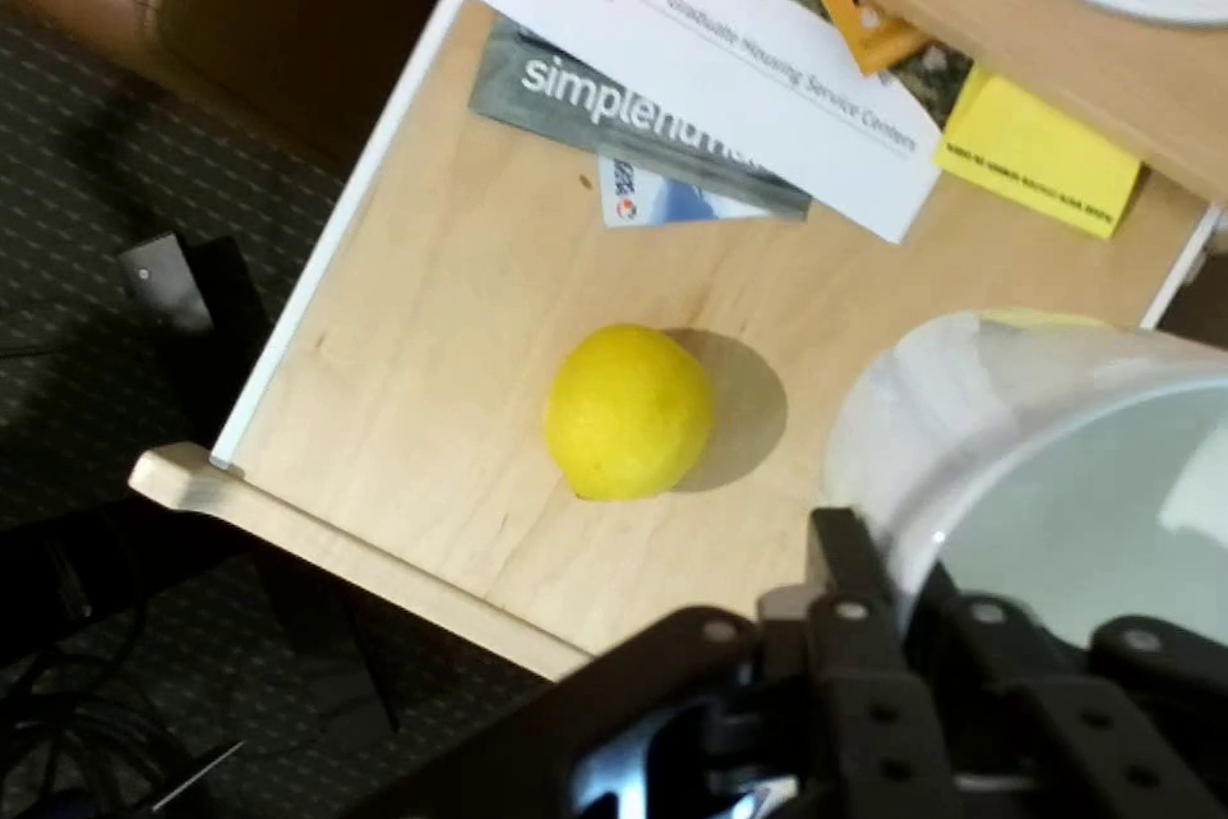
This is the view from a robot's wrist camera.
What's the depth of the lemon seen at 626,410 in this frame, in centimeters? 36.6 centimeters.
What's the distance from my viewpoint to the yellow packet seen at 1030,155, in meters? 0.411 meters.
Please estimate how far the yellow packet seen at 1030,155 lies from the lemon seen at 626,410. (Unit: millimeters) 213 millimeters.
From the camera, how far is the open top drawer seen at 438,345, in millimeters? 416 millimeters.
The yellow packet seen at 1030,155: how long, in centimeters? 8.9 centimeters.
